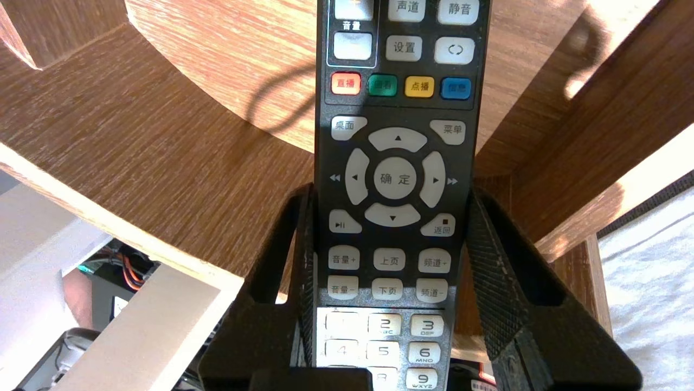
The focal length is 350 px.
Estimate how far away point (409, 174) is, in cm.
10.2
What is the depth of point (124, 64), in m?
0.204
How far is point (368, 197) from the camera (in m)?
0.104
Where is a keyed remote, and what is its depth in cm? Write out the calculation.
Position in the image: (398, 108)
Edges: (314, 189), (470, 196)
Size in pixels = sqrt((470 - 314)^2 + (196 - 189)^2) = 156 px
Actual size ≈ 4.6 cm
Depth = focal length * actual size / size in pixels = 350 * 4.6 / 156 = 10.3 cm
